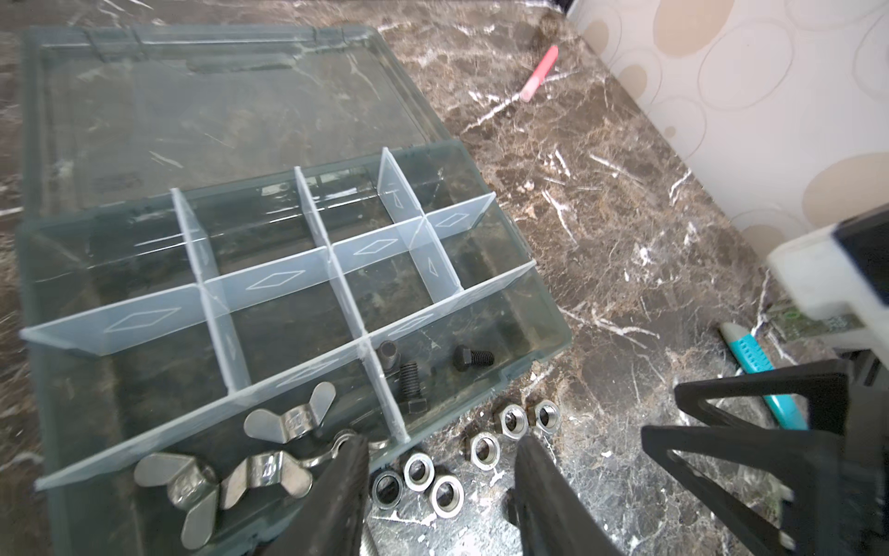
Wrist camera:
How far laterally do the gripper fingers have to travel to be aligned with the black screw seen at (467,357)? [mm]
Roughly 23 mm to the right.
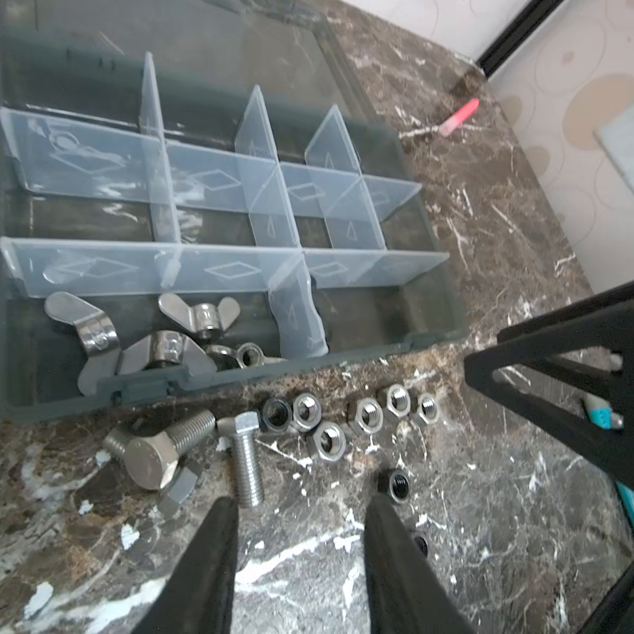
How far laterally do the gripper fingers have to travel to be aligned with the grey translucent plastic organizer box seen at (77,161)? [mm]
Roughly 122 mm to the left.
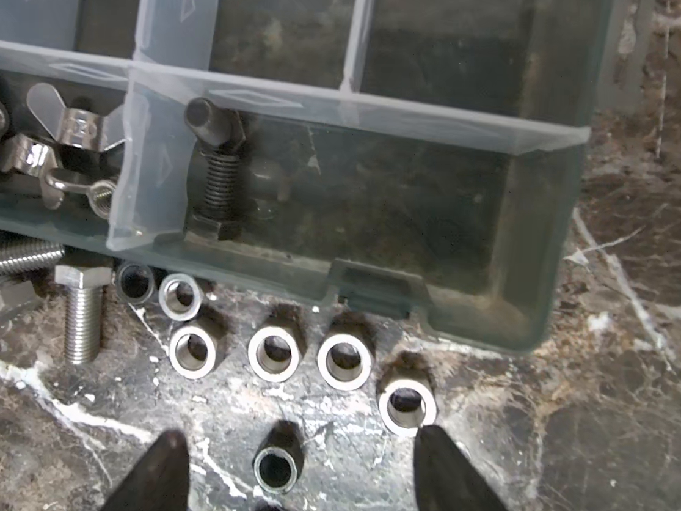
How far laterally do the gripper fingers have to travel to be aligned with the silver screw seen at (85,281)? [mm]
Roughly 97 mm to the left.
